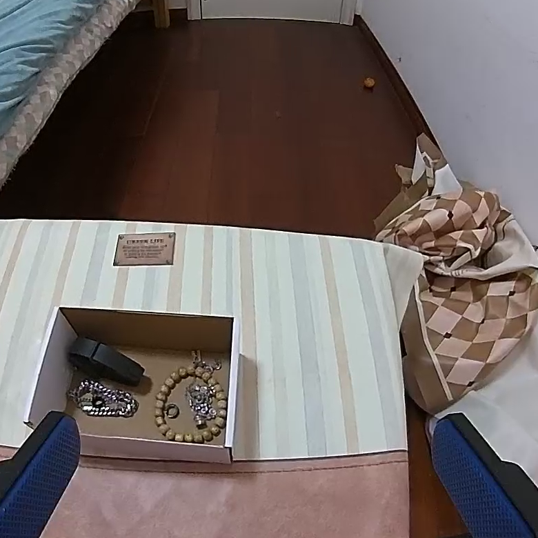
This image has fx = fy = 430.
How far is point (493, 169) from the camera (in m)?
0.945
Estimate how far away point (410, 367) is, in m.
0.790
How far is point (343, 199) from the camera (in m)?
1.223
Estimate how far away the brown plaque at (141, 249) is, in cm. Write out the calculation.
Real size ~ 7.4 cm
Edges: (116, 249), (174, 249)
Size in the image = 174 - 116 = 58 px
Distance = focal length * real size / size in the image = 430 * 7.4 / 58 = 54.9 cm
